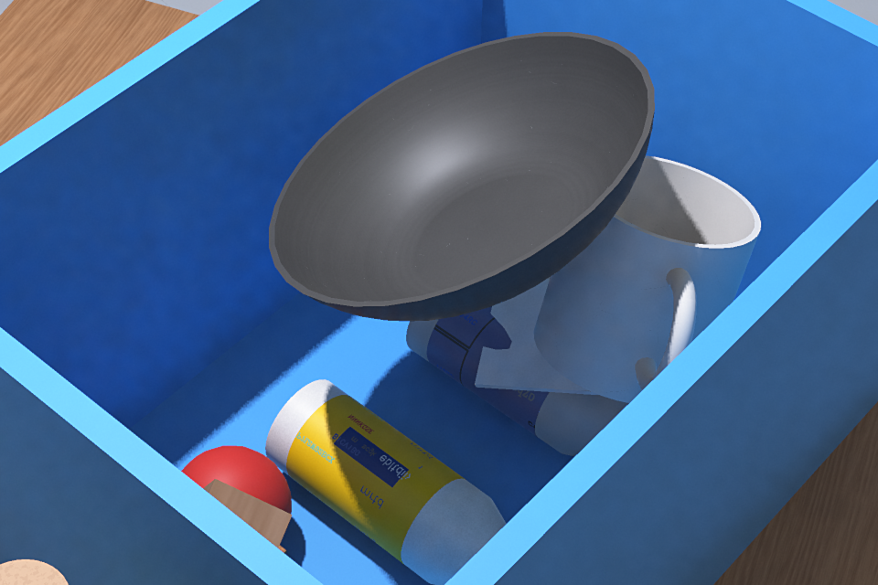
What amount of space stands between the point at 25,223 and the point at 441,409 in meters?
0.262

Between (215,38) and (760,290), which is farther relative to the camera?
(215,38)

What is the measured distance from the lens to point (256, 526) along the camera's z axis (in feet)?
2.501

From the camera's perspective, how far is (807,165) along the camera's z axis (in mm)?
854

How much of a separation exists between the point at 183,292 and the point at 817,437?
331 mm

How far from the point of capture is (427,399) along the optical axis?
2.999 feet

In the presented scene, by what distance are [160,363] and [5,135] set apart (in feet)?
0.800

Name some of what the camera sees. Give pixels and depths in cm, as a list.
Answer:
- bottle (381,482): 82.0 cm
- bowl (466,178): 81.6 cm

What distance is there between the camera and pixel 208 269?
88.0cm

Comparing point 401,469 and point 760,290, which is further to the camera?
point 401,469

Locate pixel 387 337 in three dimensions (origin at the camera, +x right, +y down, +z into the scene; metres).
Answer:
(-0.029, 0.025, 0.943)

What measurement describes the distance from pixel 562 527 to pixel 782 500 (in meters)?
0.283

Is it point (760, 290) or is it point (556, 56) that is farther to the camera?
point (556, 56)

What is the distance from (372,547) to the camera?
0.852m

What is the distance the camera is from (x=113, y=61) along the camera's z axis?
3.605 feet

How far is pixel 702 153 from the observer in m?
0.902

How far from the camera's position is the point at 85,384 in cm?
84.8

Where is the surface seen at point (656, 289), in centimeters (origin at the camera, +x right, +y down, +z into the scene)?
(9.8, -0.1, 76.1)
